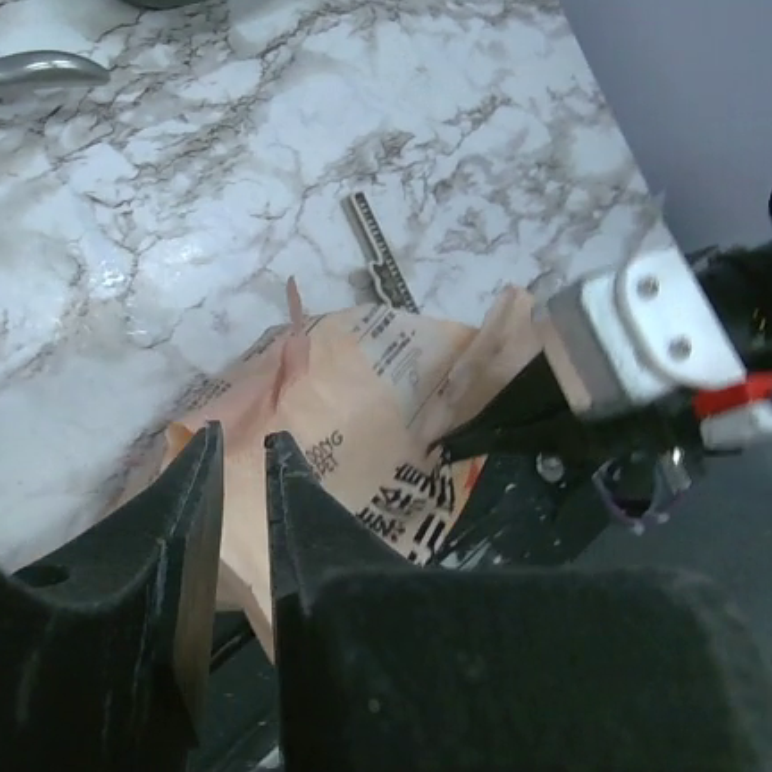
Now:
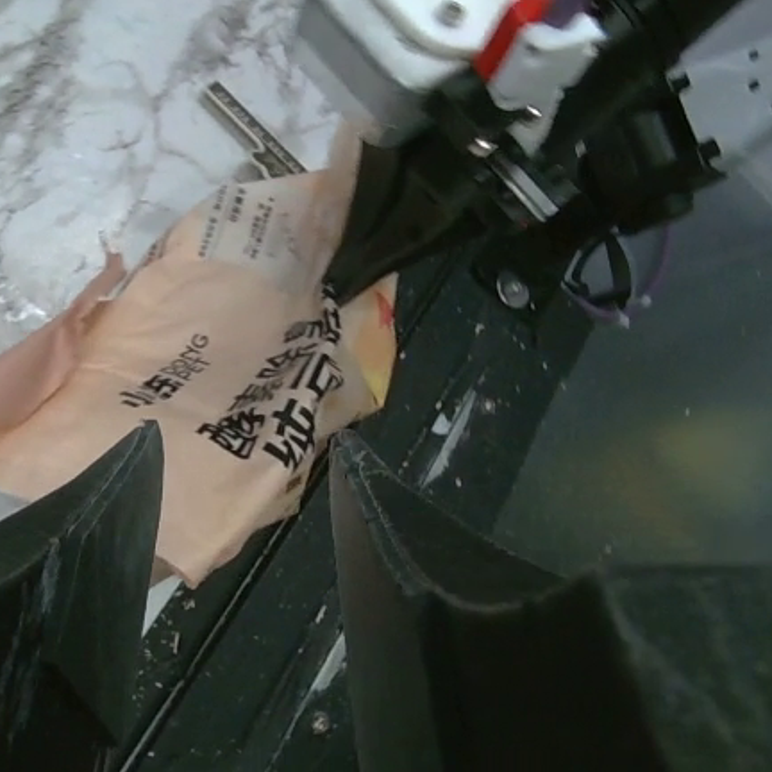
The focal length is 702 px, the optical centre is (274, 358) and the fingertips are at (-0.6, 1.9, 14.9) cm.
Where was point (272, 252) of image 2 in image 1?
[395, 377]
